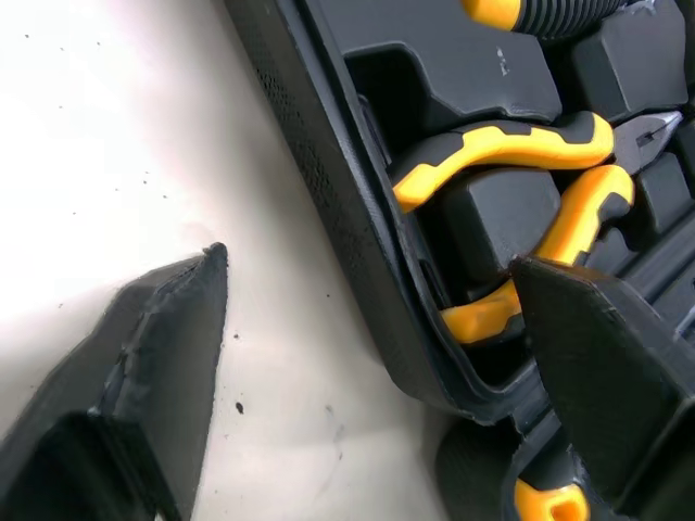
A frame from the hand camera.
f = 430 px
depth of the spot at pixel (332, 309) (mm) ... 109
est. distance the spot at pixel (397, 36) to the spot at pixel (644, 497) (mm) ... 99
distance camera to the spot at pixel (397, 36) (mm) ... 97
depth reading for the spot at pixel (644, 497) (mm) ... 63
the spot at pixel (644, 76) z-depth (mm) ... 151
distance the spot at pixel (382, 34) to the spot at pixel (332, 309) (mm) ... 66
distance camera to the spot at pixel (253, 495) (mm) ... 95
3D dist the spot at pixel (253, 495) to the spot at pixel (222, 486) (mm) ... 8
